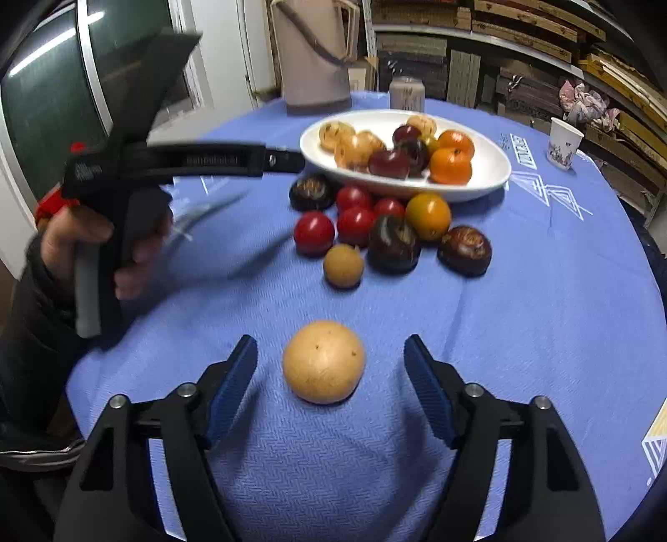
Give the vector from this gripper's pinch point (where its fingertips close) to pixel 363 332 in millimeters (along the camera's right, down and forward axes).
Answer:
(20, -1, 24)

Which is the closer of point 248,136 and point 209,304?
point 209,304

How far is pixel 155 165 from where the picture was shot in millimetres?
99

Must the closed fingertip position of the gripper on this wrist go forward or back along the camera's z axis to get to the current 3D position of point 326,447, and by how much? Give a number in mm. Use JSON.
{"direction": "back", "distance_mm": 20}

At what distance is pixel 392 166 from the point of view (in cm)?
21.4

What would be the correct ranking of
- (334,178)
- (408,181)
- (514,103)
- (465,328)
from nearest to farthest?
1. (465,328)
2. (334,178)
3. (408,181)
4. (514,103)

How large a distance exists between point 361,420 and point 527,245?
205 millimetres

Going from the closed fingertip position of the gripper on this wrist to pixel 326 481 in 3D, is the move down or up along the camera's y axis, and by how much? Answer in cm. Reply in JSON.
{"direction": "down", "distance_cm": 6.6}

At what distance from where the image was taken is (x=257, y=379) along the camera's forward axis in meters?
0.138

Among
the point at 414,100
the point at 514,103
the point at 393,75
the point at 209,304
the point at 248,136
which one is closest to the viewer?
the point at 209,304

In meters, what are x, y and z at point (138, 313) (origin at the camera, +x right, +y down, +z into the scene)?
(-0.167, 0.034, 0.176)

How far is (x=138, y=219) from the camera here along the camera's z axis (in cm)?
13.3

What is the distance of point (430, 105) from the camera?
1.580 ft

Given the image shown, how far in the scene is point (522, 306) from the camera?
5.77 inches

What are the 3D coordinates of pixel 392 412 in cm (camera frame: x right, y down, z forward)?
(3.3, 7.3, 11.8)

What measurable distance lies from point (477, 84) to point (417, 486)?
154.5 cm

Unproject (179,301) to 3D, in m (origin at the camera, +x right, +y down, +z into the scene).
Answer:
(-0.122, 0.022, 0.182)

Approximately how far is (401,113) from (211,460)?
46.7cm

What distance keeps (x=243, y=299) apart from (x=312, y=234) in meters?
0.068

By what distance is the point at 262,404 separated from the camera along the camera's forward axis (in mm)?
127

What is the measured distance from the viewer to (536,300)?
14.7 cm

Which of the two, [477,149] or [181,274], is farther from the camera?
[477,149]

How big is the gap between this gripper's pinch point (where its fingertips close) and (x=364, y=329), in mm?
32

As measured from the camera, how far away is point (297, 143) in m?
0.367

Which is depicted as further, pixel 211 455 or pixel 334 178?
pixel 334 178

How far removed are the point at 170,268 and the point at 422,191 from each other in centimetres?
23.3

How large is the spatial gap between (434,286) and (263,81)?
1746 millimetres
